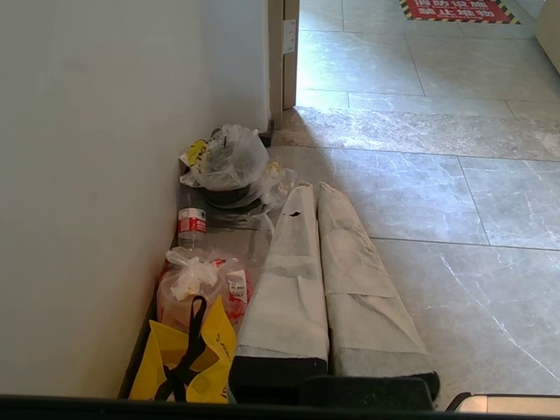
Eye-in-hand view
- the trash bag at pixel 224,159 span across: 8in
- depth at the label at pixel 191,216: 36in
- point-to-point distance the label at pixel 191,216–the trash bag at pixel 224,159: 6in
